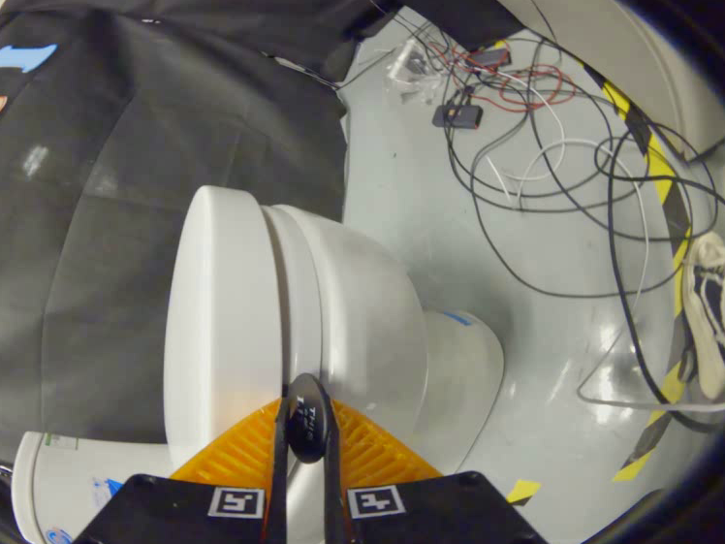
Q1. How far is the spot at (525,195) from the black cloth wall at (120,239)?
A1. approximately 77.2 centimetres

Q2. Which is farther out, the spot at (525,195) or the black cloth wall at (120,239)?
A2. the black cloth wall at (120,239)

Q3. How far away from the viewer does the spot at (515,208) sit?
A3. approximately 44.0 centimetres

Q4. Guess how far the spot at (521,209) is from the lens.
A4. approximately 42.9 centimetres

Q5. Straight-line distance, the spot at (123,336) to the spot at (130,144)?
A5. approximately 52.7 centimetres

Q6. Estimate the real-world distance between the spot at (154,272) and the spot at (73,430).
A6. approximately 47.6 centimetres

